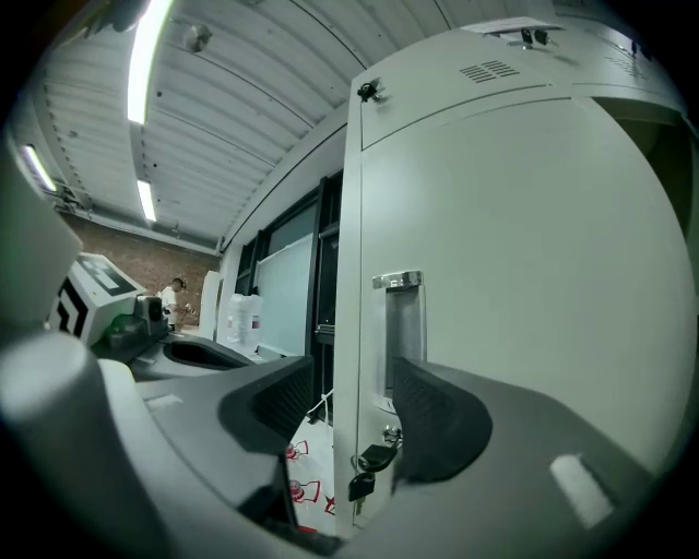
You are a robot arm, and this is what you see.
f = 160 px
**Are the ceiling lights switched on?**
Yes, the ceiling lights are switched on.

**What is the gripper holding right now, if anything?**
The gripper is not holding anything, and its jaws are open.

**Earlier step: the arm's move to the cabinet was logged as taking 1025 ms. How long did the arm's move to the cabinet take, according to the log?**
1025 ms

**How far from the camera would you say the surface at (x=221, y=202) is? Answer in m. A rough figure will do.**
2.2 m

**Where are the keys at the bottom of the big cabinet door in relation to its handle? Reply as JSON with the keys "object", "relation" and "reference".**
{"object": "keys", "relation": "under", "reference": "handle"}

